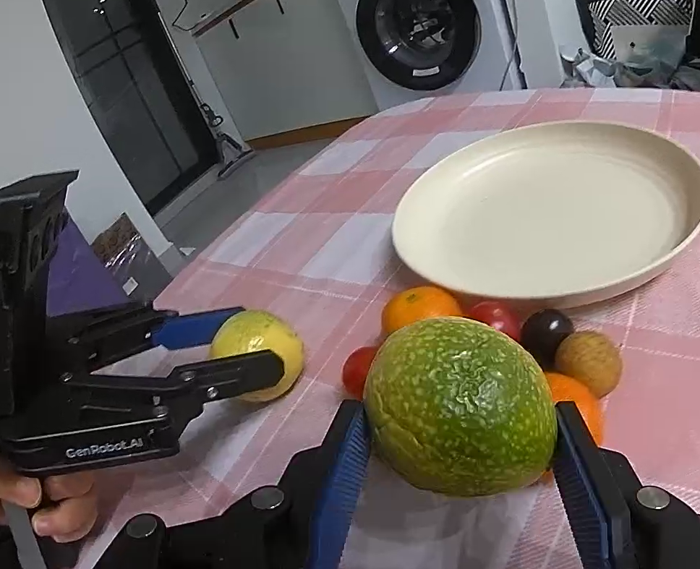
Compare the depth of the surface at (96, 295) and the surface at (175, 346). Which is farther?
=> the surface at (96, 295)
Report the point-to-point distance between the surface at (437, 343) and the surface at (175, 346). Use cm. A rough figure will do.
=> 15 cm
Checking: how far is the surface at (256, 26) from my camera right now, in cm? A rough figure will do.
=> 169 cm
Depth estimate for the surface at (346, 471), please. Use cm. A rough figure will do.
=> 9 cm
